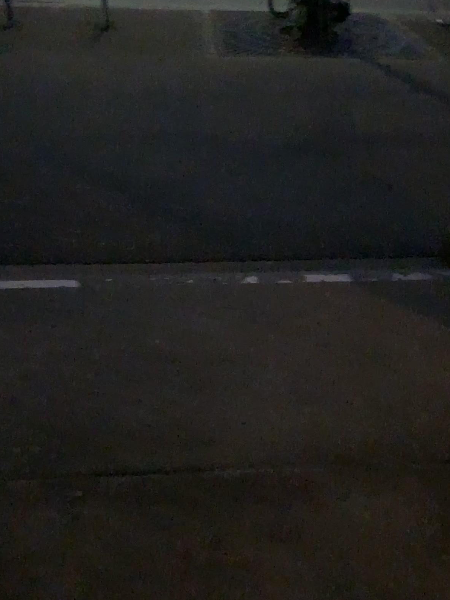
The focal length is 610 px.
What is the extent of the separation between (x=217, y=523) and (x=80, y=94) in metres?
3.94

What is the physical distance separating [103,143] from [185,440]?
8.66 feet

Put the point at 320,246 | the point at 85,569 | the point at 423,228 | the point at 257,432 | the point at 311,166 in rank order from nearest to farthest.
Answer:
the point at 85,569 < the point at 257,432 < the point at 320,246 < the point at 423,228 < the point at 311,166

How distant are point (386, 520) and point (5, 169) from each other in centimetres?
293

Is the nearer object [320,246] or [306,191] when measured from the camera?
[320,246]

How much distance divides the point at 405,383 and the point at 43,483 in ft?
3.68

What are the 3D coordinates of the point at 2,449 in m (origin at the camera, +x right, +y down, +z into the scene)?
(-0.61, 0.41, 1.68)

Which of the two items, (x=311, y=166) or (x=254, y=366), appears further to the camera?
(x=311, y=166)

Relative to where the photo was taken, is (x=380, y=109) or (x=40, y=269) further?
(x=380, y=109)

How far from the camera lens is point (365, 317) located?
219 centimetres

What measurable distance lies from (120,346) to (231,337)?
0.38 metres

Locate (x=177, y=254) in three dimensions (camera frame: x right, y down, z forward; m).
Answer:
(-0.22, -0.21, 2.83)

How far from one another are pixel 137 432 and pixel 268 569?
0.54 metres

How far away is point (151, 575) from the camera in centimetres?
140

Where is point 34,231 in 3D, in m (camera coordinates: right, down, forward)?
(-0.93, -0.33, 2.96)

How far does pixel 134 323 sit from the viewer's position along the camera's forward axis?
2151 mm

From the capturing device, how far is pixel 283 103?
4.64 metres

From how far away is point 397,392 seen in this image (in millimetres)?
1888

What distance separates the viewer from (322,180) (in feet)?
11.5

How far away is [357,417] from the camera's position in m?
1.80

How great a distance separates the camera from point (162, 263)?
2648 mm

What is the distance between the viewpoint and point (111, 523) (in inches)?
59.3

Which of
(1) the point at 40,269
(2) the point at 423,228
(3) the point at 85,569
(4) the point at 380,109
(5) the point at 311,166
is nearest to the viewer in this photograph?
(3) the point at 85,569
